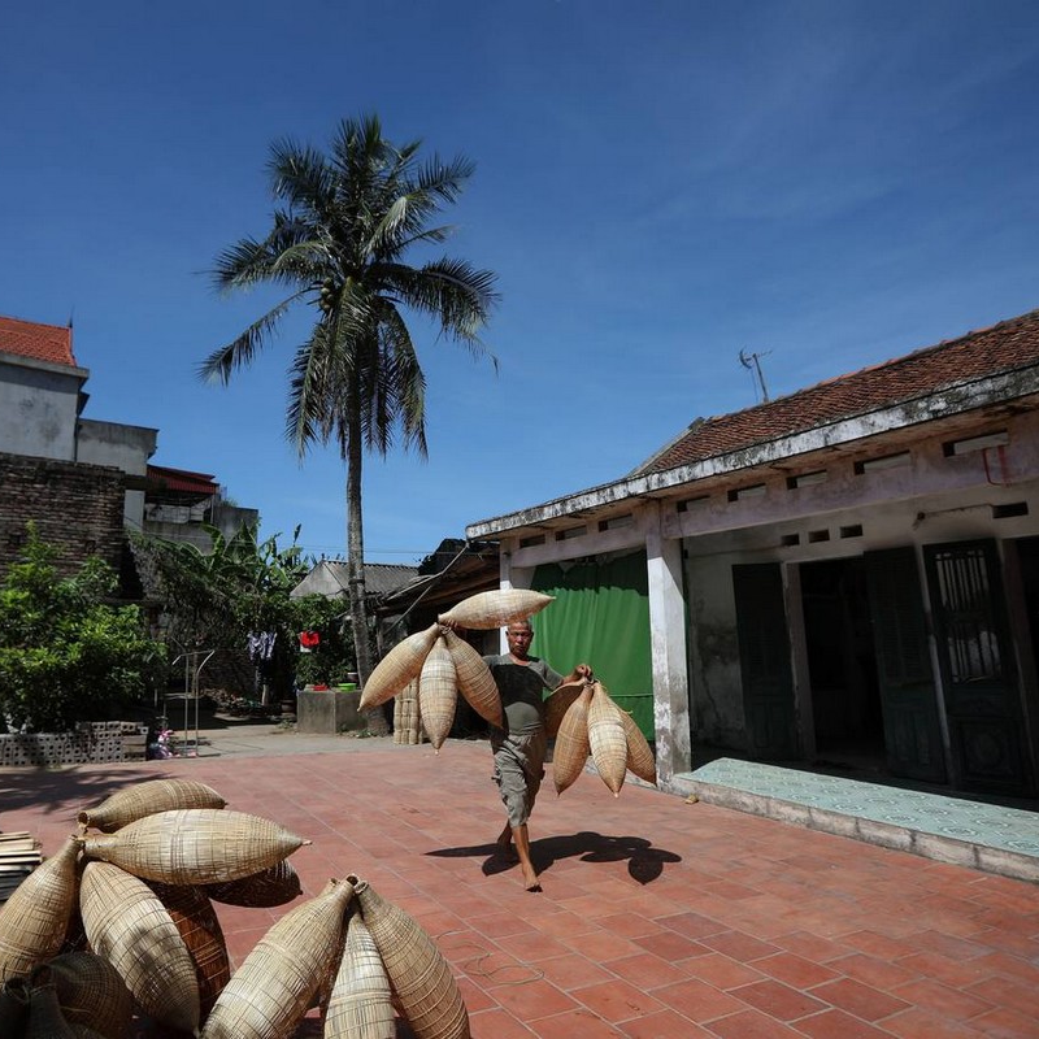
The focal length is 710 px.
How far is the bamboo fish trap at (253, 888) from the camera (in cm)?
286.7
